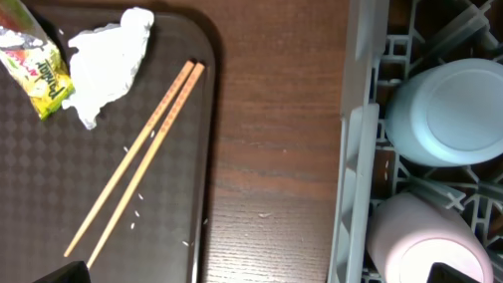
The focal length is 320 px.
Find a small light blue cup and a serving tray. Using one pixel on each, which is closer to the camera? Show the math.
Small light blue cup: pixel (460, 109), depth ≈ 17.1 cm
Serving tray: pixel (17, 183), depth ≈ 34.1 cm
Compare the depths: 17.1 < 34.1
Closer: small light blue cup
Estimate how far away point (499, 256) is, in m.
0.26
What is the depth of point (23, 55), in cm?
30.8
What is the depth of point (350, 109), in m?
0.23
